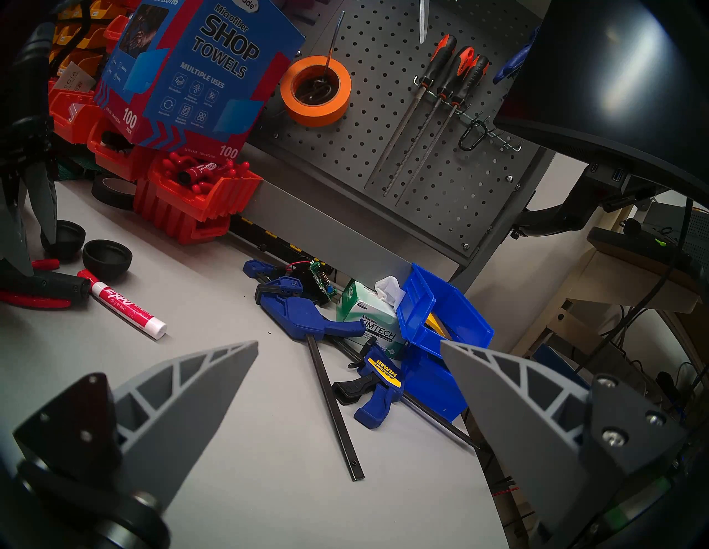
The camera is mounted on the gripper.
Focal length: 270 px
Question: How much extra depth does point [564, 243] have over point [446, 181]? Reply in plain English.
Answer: Estimated 13.1 cm.

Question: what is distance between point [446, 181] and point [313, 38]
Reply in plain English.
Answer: Around 36.1 cm, point to point.

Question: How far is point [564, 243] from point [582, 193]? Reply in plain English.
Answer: About 37.5 cm, straight-line.

